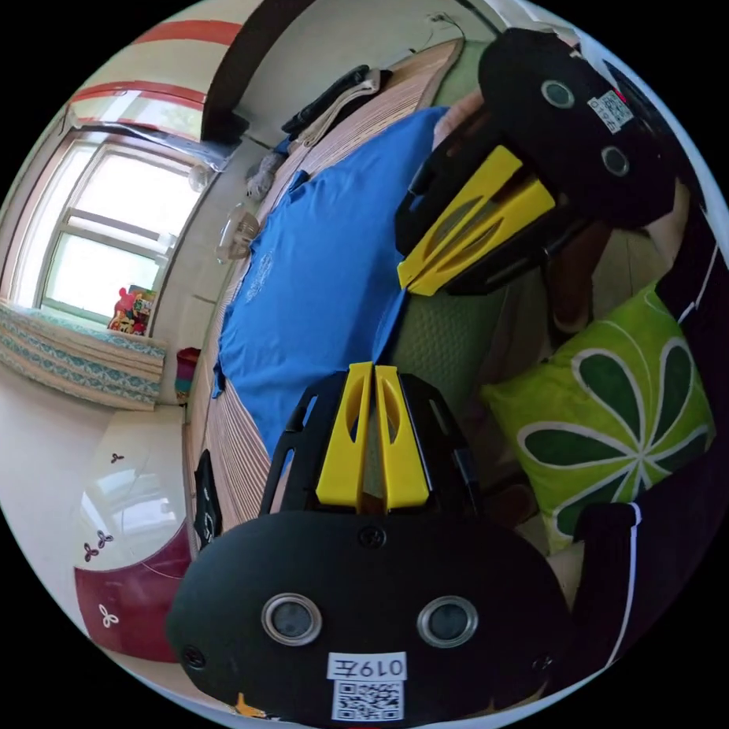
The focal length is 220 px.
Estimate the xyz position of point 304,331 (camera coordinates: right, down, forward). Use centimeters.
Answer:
(-10.0, -5.5, 36.0)

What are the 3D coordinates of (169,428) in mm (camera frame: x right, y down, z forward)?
(-1988, 647, 1681)

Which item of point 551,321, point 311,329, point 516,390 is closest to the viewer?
point 516,390

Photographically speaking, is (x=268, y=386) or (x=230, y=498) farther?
(x=230, y=498)

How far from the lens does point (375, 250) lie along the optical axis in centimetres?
27.6

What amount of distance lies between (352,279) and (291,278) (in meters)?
0.228

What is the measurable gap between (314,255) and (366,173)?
19.5cm

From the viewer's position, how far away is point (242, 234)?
3.814ft

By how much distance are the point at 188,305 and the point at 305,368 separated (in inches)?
100.40

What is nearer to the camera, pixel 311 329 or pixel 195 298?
pixel 311 329

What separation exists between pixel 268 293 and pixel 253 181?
88.00 inches

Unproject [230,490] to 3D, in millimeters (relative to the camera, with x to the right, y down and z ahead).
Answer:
(-367, 344, 482)

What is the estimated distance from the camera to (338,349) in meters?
0.290

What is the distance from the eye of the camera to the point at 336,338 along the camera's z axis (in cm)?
29.8

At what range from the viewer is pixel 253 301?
0.653 meters

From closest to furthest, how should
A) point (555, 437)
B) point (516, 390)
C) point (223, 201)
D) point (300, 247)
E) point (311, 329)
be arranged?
point (555, 437) < point (516, 390) < point (311, 329) < point (300, 247) < point (223, 201)

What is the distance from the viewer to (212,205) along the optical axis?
172.4 centimetres

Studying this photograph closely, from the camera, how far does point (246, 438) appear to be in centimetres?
44.1

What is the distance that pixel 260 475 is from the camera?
1.180 ft

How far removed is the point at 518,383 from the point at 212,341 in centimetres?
186.5

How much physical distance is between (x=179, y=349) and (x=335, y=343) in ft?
8.876

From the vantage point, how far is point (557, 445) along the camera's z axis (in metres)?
0.185

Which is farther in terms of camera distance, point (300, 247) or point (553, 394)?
point (300, 247)
